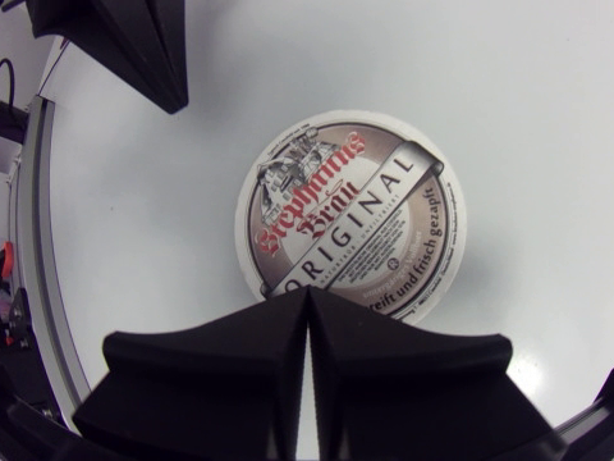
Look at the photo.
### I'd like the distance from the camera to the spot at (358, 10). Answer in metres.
0.129 metres.

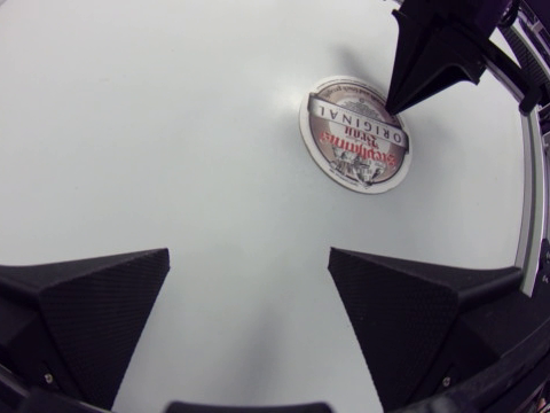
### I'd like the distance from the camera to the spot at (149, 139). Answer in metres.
0.156 metres.

